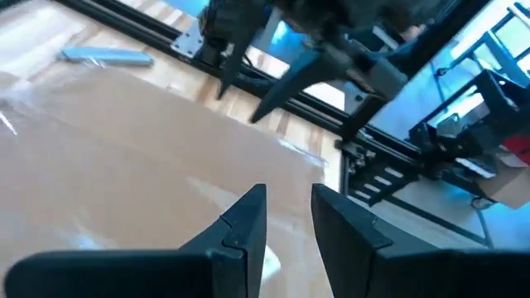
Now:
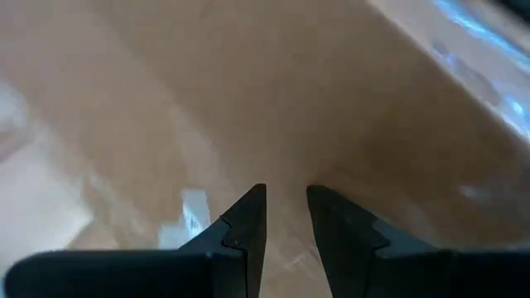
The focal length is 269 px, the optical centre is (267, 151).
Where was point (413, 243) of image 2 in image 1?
on the gripper
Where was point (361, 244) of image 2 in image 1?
on the gripper
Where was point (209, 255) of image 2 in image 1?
on the gripper
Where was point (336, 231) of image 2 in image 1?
on the gripper
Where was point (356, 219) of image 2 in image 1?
on the gripper
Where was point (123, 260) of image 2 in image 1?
on the gripper
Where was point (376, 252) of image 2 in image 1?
on the gripper
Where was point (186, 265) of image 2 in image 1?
on the gripper
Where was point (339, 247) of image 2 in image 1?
on the gripper
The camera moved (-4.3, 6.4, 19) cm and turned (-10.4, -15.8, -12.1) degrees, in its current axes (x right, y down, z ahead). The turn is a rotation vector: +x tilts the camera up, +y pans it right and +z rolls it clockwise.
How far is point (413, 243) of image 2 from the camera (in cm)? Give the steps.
Same point in image 1: it moves with the camera, so can't triangulate
Depth by eye ≈ 6.1 cm
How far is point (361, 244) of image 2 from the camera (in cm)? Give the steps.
Same point in image 1: it moves with the camera, so can't triangulate
Depth by eye ≈ 6.3 cm
